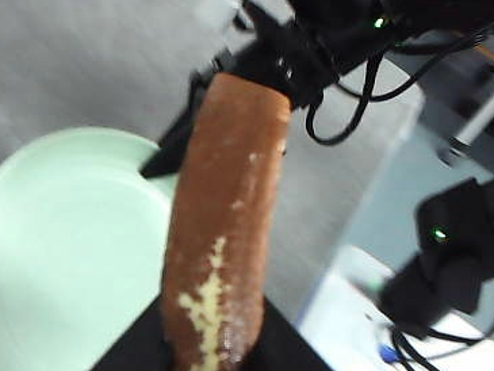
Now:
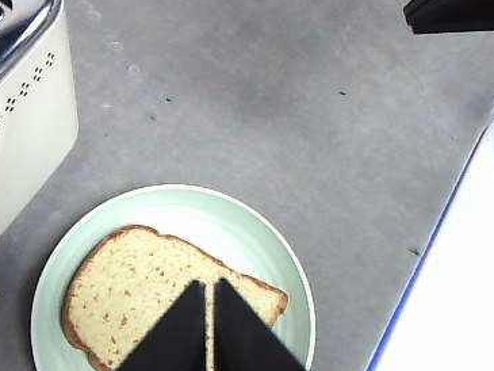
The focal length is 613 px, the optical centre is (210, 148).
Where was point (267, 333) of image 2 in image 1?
on the gripper
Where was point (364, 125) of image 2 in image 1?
hidden
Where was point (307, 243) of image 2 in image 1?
hidden
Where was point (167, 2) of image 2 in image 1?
[60, 94]
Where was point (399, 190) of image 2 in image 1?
hidden
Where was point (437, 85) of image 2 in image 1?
[297, 210]
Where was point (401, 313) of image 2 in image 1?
out of view
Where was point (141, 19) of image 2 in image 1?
[32, 103]
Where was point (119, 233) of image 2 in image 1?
out of view
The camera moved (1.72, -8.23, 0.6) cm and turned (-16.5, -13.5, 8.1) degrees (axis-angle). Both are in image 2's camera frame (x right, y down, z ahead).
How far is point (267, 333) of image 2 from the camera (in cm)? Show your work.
In image 1: it moves with the camera, so can't triangulate
Depth ≈ 9.6 cm
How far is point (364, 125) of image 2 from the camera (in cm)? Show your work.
In image 1: hidden, so can't triangulate
Depth ≈ 57.5 cm
